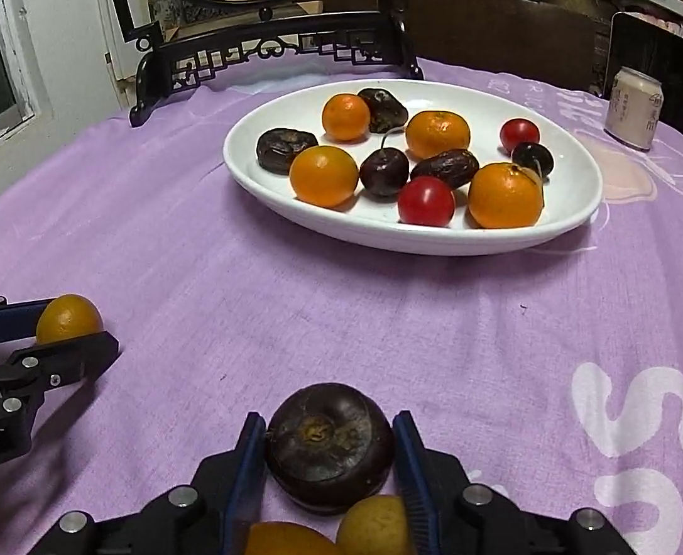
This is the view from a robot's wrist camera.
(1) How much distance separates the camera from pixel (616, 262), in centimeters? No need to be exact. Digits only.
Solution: 19
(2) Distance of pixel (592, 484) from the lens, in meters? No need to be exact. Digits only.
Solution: 0.10
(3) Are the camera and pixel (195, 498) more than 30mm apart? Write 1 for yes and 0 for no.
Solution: 1
